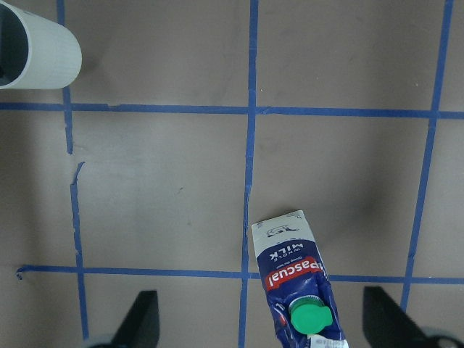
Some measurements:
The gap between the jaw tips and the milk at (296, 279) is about 6 inches.
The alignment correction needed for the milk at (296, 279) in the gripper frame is 2 inches right and 2 inches down.
